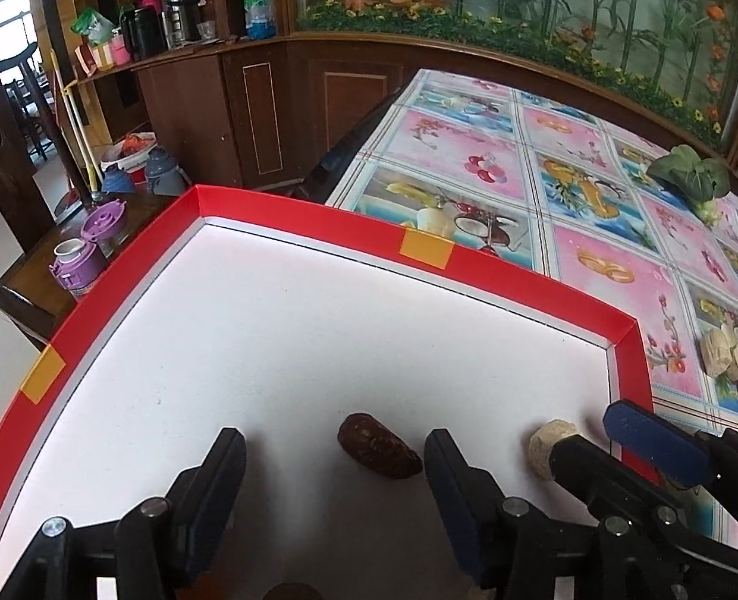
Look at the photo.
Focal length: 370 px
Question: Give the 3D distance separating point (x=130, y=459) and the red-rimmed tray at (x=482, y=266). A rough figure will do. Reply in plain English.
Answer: The distance is about 18 cm.

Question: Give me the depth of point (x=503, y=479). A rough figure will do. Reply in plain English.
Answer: Roughly 13 cm.

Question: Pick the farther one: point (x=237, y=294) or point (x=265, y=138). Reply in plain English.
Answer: Point (x=265, y=138) sits farther back.

